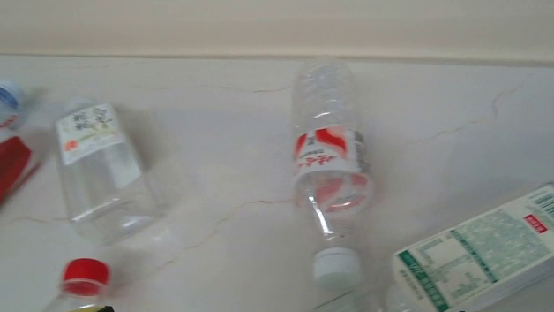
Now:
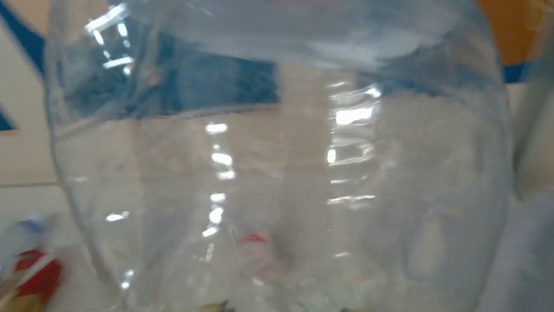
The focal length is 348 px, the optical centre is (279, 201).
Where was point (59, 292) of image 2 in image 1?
[23, 190]
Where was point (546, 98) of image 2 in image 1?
out of view
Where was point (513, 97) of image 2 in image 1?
out of view
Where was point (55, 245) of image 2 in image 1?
[33, 127]
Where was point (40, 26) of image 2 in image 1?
out of view
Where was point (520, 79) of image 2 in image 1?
out of view
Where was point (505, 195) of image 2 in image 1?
out of view
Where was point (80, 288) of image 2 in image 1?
[52, 188]
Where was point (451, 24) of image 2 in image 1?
out of view
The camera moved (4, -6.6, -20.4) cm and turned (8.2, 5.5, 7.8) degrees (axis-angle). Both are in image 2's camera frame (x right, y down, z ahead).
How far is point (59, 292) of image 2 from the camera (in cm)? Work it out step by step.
In image 1: (23, 190)
Lens distortion: small
Corrected for the turn = (23, 190) rotated by (-8.2, -5.5, -7.8) degrees = (-32, 282)
Parallax in x = -32 - 59 = -91 px
Pixels from centre = -32 - 279 = -311 px
Depth = (focal length * move right - pixels from centre * move ahead) / parallax = (348 * 4 - (-311) * (-20.4)) / (-91) = (1392 - 6344.4) / (-91) = -4952.4 / (-91) = 54.4 cm
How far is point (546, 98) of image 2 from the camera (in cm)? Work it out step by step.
In image 1: out of view, so can't triangulate
Depth ~ 51.5 cm
